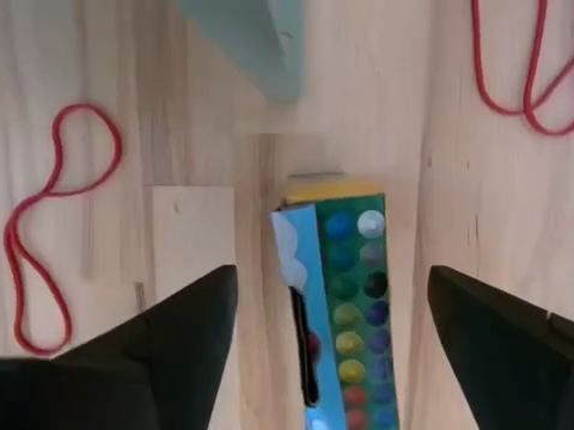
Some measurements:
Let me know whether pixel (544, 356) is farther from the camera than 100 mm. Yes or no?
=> no
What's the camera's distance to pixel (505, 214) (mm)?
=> about 192 mm
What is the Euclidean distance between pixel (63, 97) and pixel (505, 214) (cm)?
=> about 22.8 cm
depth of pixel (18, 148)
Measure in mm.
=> about 199 mm
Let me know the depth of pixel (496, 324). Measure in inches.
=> about 2.9 in
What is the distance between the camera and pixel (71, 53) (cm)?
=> about 19.0 cm
